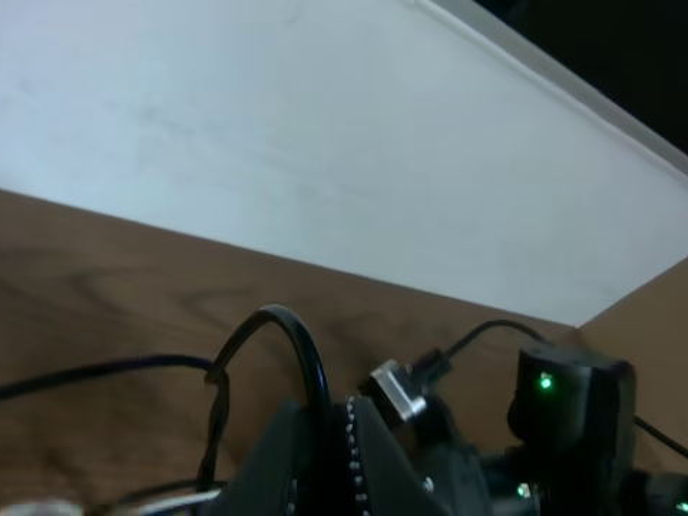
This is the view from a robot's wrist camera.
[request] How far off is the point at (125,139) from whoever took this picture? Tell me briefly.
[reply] Depth: 18.3 inches.
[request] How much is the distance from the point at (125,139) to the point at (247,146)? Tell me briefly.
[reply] Just about 4.9 inches.
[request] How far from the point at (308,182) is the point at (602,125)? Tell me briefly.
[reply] It comes to 15.6 inches.
